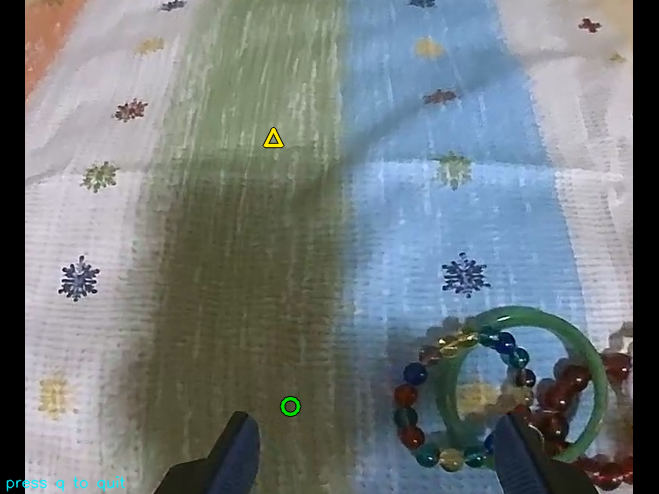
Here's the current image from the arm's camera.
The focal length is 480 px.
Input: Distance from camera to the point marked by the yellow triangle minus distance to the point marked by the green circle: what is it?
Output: 7.2 cm.
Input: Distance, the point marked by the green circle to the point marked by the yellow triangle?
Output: 14.5 cm.
